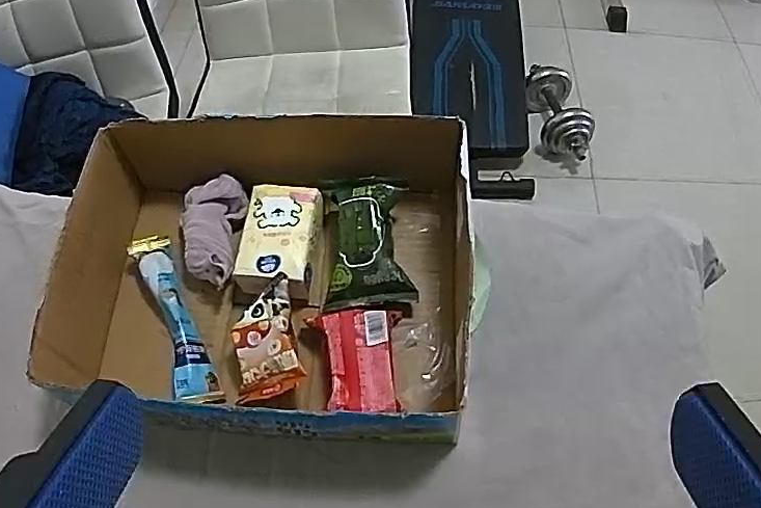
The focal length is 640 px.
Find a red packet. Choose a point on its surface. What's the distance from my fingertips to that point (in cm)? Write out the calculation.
Where the fingertips would meet: pixel (418, 369), depth ~ 12.9 cm
Red packet: pixel (358, 361), depth ~ 48.9 cm
Ahead = object depth - fingertip depth = 48.9 - 12.9 = 36.0 cm
Right of the fingertips ~ -4.4 cm
Down from the fingertips ~ 9.5 cm
Distance = sqrt(ahead**2 + right**2 + down**2) = sqrt(36.0**2 + (-4.4)**2 + 9.5**2) = 37.5 cm
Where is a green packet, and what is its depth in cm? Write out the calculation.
Pixel: (363, 245)
Opposite edges: (372, 307), (373, 180)
Size in pixels = sqrt((373 - 372)**2 + (307 - 180)**2) = 127 px
True size ~ 10.9 cm
Depth = focal length * true size / size in pixels = 640 * 10.9 / 127 = 54.9 cm
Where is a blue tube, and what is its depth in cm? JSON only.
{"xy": [179, 323], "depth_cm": 50.7}
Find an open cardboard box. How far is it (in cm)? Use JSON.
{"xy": [77, 287], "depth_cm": 48.7}
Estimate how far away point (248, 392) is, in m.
0.493
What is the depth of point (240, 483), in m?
0.457
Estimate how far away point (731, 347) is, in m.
1.234
